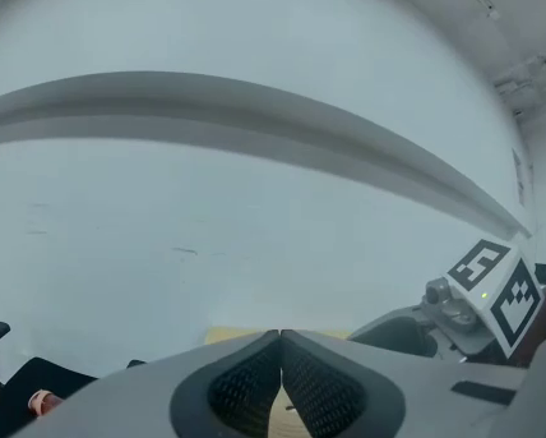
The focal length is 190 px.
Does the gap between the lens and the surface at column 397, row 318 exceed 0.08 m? yes
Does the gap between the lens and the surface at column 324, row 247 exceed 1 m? no
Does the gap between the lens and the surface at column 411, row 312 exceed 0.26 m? no
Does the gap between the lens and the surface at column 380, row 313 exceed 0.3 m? yes
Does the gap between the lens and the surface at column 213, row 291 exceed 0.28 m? yes
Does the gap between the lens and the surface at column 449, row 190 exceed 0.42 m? yes
